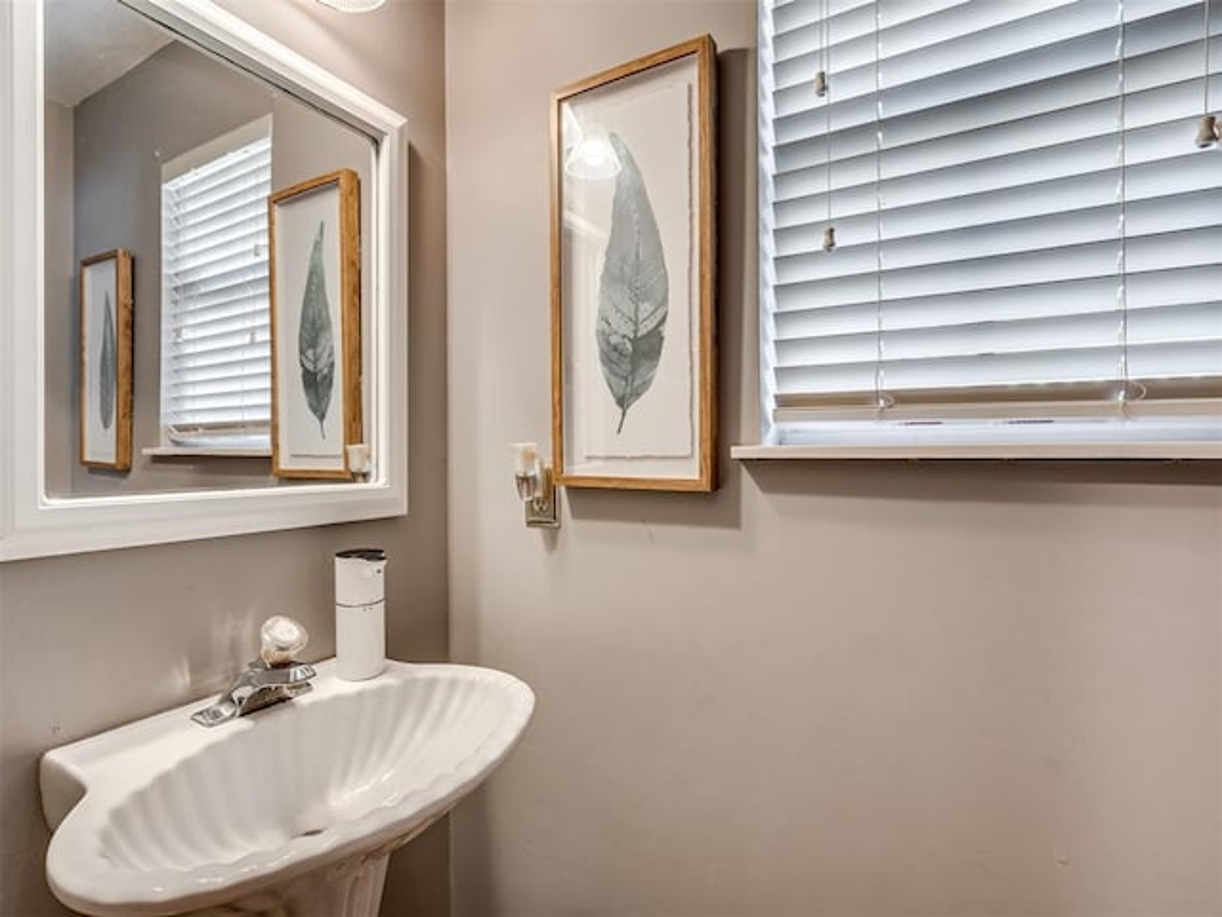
Which is physically bigger? the wooden picture frame at [636, 276] or the white soap dispenser at [359, 614]
The wooden picture frame.
Please estimate how far the wooden picture frame at [636, 276] lies from the white soap dispenser at [359, 614]. Measure in inches.
About 25.2in.
Looking at the white soap dispenser at [359, 614], how wide is it? Measure in inches.
About 2.7in.
I'm curious how wide the wooden picture frame at [636, 276] is. Measure in inches.
About 9.6in.
